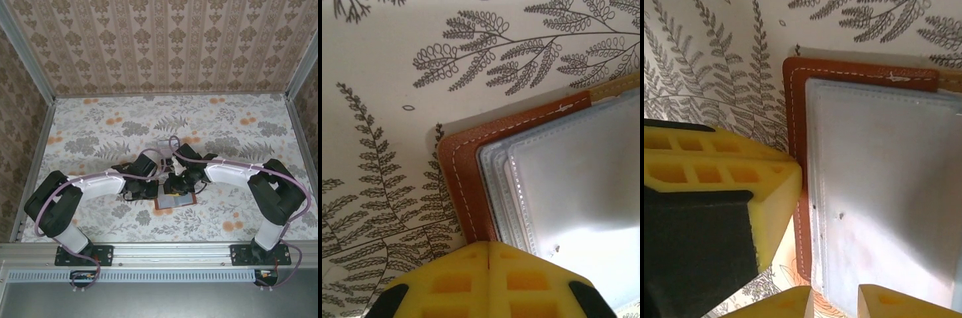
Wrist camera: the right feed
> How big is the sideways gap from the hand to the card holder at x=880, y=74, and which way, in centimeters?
Right by 1.4 cm.
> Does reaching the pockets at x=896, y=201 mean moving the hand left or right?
Right.
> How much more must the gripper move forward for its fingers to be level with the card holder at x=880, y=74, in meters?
0.034 m.
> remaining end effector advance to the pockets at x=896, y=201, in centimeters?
2.3 cm.
